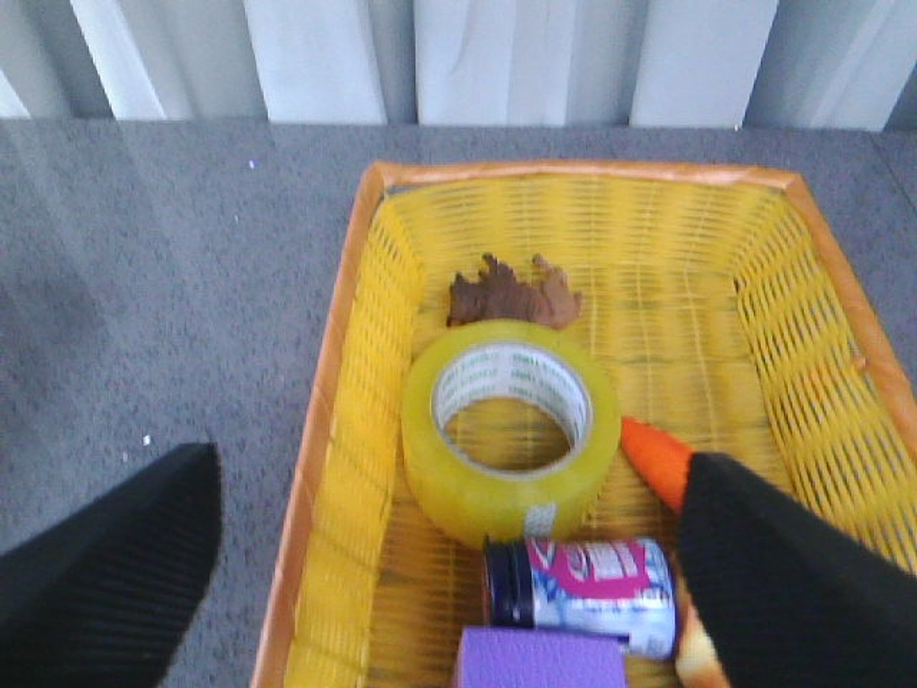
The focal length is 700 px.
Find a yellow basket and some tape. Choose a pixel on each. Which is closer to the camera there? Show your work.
Yellow basket: at (731, 326), depth ≈ 44.6 cm
Tape: at (526, 361), depth ≈ 38.7 cm
Depths: 38.7 < 44.6
Closer to the camera: tape
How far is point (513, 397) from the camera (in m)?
0.413
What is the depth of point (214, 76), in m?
0.610
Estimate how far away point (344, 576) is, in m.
0.318
